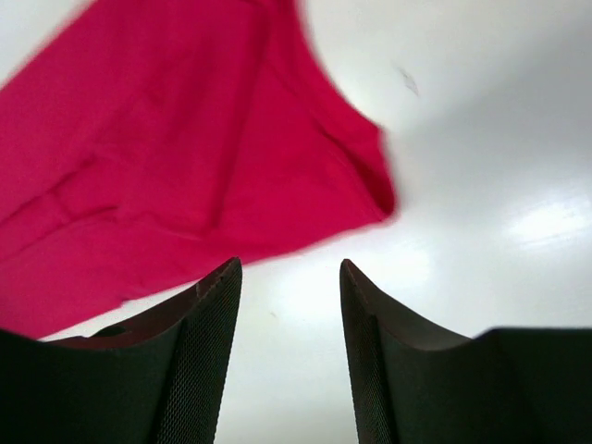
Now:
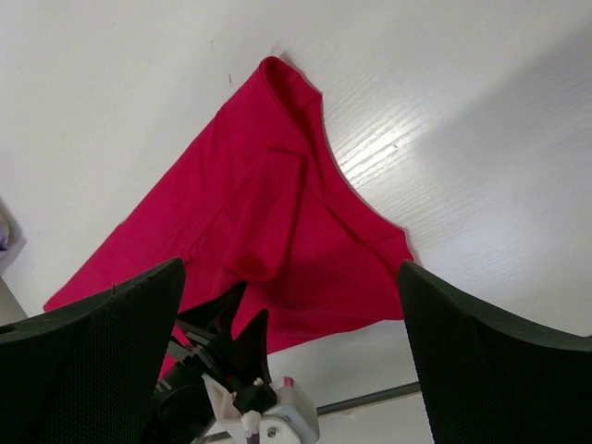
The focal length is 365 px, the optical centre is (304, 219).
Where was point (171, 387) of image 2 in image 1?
out of view
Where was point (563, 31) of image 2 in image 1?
out of view
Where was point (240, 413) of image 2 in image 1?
out of view
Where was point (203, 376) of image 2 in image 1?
out of view
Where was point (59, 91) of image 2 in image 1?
out of view
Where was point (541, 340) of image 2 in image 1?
on the gripper
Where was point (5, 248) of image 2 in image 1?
out of view
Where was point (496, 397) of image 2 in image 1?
on the gripper
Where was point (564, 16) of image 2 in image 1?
out of view
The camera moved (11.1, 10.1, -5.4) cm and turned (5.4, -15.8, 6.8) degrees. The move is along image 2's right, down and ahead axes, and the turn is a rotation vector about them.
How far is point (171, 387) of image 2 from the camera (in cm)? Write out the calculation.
Match in image 1: out of view, so can't triangulate
Depth by eye ≈ 27.0 cm
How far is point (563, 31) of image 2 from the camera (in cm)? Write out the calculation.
Match in image 1: out of view, so can't triangulate
Depth by eye ≈ 21.9 cm
